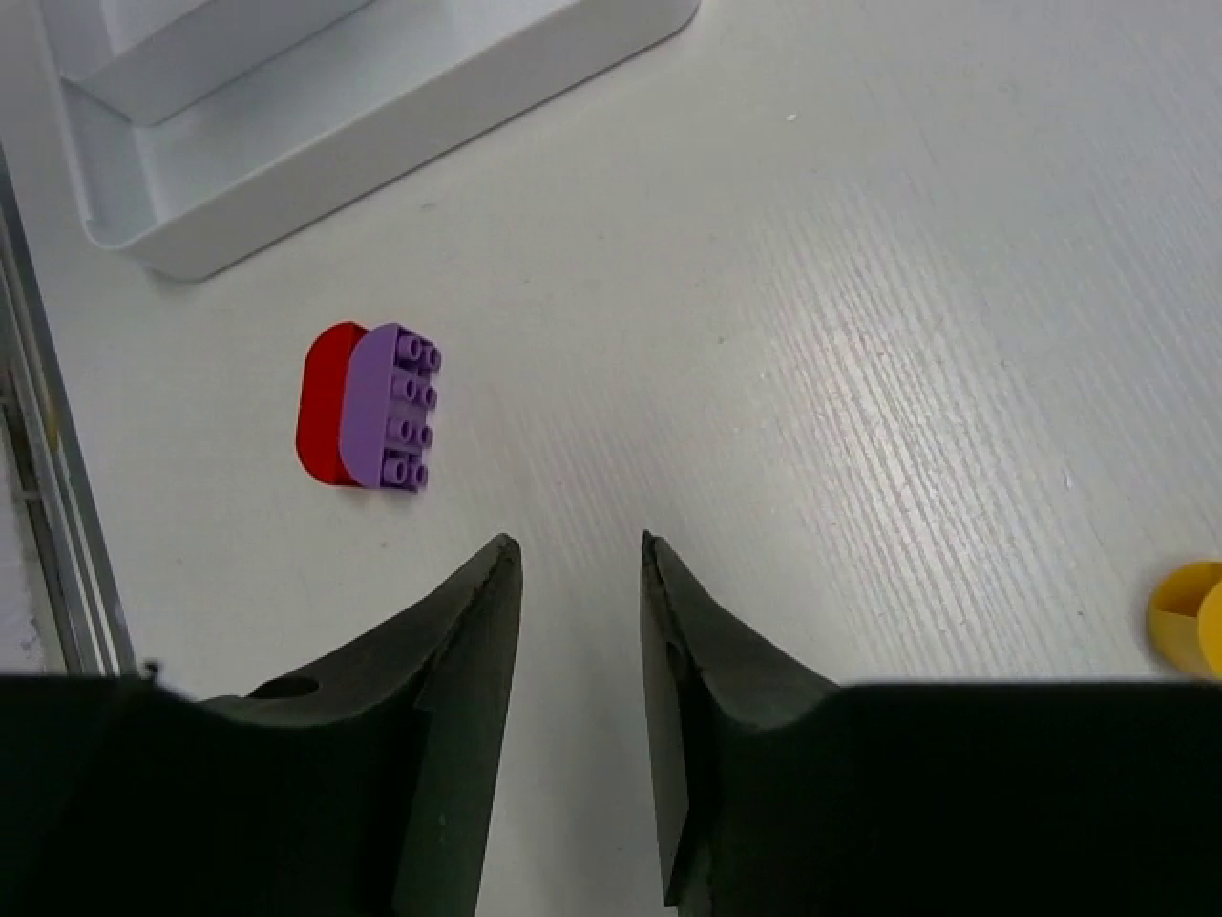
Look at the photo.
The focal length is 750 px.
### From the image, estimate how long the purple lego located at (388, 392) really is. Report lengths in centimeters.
6.1 cm.

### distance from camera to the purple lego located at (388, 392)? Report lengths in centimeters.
28.1 cm.

